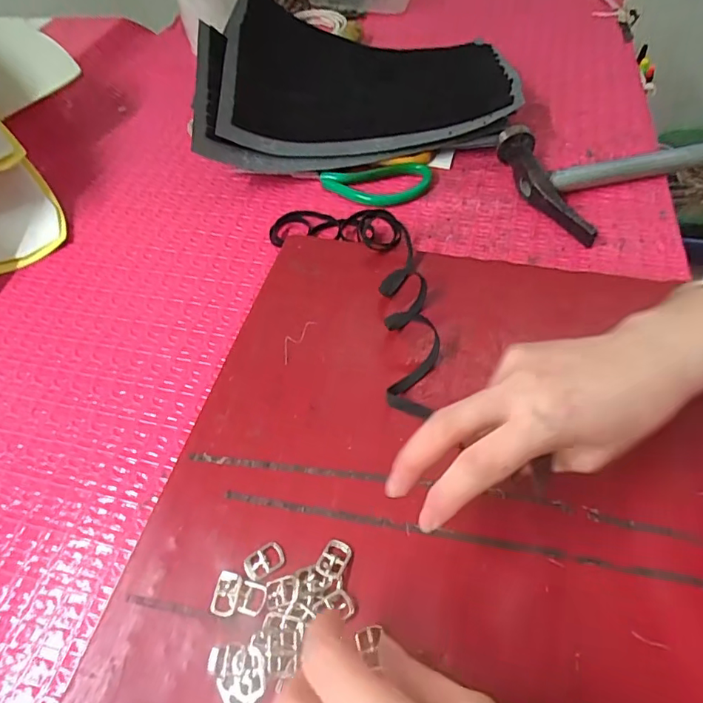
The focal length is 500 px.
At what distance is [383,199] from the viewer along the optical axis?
0.450 meters

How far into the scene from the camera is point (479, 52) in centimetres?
53.7

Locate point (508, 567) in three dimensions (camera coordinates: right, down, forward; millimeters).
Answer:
(79, 109, 252)

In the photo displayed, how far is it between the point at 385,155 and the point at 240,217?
148 millimetres

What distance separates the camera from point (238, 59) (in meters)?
0.497

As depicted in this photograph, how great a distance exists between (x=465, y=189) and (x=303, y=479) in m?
0.306

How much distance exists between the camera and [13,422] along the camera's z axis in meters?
0.350

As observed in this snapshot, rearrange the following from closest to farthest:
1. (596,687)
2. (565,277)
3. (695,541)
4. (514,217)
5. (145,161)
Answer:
(596,687) → (695,541) → (565,277) → (514,217) → (145,161)

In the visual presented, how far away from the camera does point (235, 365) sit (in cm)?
33.8

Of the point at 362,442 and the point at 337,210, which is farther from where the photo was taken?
the point at 337,210

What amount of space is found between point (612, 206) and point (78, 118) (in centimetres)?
57.2

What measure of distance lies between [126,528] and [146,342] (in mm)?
142

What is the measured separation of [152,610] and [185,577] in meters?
0.021

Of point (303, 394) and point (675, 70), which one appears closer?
point (303, 394)

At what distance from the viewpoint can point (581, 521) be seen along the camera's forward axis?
0.263 meters

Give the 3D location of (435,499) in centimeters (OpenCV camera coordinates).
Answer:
(3.7, 6.5, 22.1)

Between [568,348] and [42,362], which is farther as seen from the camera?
[42,362]

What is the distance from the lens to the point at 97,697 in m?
0.233

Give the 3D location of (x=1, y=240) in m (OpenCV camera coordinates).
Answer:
(-0.312, -0.099, 0.447)

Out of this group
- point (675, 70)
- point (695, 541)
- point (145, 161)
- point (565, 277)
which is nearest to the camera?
point (695, 541)

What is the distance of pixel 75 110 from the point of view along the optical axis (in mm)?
576

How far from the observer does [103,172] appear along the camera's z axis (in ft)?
1.747

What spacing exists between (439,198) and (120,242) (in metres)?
0.292
